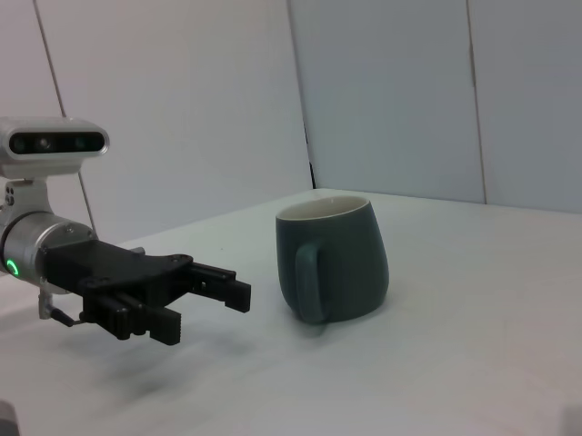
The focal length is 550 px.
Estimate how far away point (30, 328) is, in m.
0.552
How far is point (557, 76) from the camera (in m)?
0.604
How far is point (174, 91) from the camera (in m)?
0.882
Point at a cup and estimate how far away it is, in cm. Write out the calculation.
Location: (332, 262)
Edge pixels: (278, 268), (384, 251)
Apparent span = √((384 - 278)² + (268 - 251)²) = 107 px
Physical span ≈ 9.1 cm
Depth = focal length × physical span / apparent span = 550 × 9.1 / 107 = 46.8 cm
